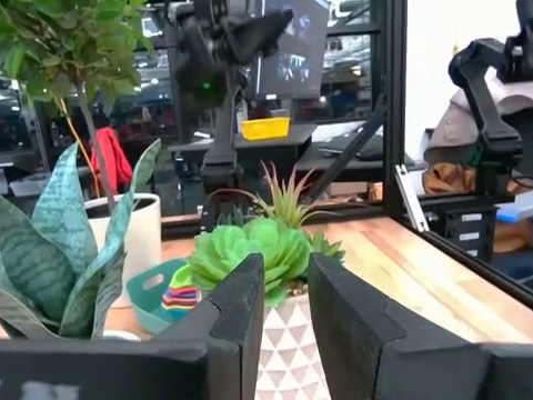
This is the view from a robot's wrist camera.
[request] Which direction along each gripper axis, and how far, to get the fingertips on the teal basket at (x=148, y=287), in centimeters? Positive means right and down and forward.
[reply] [-14.7, 21.1, 31.3]
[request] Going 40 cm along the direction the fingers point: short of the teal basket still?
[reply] no
